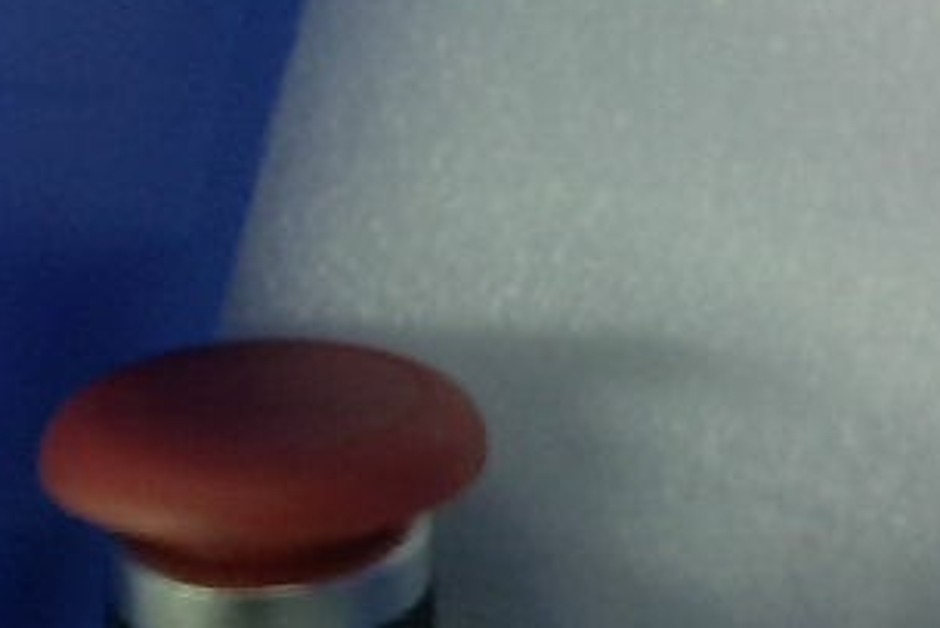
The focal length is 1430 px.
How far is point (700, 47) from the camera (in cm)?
14.1
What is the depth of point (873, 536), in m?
0.148
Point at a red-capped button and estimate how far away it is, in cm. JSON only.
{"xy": [258, 459], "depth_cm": 11.6}
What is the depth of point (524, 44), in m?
0.143
